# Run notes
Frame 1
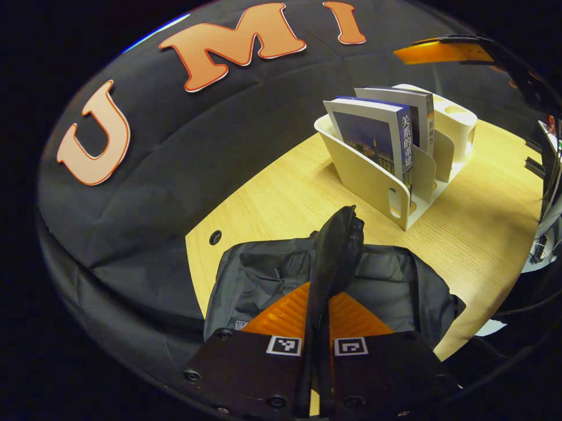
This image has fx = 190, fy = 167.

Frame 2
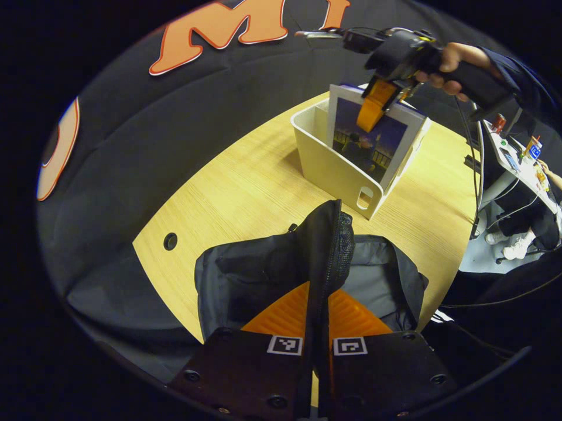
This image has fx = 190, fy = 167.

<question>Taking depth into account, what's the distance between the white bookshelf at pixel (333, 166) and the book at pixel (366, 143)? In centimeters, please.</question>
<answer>It's about 8.2 cm.</answer>
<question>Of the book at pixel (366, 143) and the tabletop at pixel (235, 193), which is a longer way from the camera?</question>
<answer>The tabletop is the farther one.</answer>
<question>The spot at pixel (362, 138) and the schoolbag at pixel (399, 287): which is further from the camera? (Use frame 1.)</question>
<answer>The spot at pixel (362, 138), by depth.</answer>
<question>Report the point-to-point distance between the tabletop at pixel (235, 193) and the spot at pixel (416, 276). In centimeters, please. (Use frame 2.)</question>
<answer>Close to 49.6 cm.</answer>
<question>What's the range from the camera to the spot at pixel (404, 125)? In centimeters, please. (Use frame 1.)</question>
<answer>I'd estimate 18.8 cm.</answer>
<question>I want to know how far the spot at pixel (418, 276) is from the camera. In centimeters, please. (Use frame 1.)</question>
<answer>Maybe 21.1 cm.</answer>
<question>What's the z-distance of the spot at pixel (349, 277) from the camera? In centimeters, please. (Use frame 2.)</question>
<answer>Its depth is about 32.3 cm.</answer>
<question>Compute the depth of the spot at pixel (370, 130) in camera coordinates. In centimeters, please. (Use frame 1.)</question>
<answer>It's about 24.6 cm away.</answer>
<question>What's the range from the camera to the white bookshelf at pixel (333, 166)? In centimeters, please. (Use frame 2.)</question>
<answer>About 33.7 cm from the camera.</answer>
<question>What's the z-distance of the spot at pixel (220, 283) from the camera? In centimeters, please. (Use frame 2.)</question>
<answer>32.1 cm or so.</answer>
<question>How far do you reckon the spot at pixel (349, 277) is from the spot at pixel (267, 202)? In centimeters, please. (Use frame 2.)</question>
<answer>About 27.8 cm, straight-line.</answer>
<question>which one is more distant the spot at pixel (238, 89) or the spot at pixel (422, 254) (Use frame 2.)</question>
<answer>Probably the spot at pixel (238, 89).</answer>
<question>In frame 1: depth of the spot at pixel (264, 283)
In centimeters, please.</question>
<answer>Maybe 31.8 cm.</answer>
